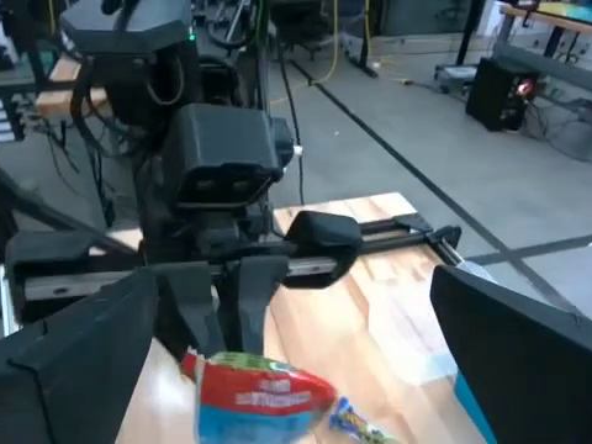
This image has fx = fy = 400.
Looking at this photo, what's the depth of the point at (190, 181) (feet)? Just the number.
0.6
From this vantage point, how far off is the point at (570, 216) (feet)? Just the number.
8.0
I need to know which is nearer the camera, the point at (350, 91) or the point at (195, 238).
point at (195, 238)
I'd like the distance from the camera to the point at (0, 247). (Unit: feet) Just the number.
1.8
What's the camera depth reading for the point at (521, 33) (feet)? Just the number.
12.1
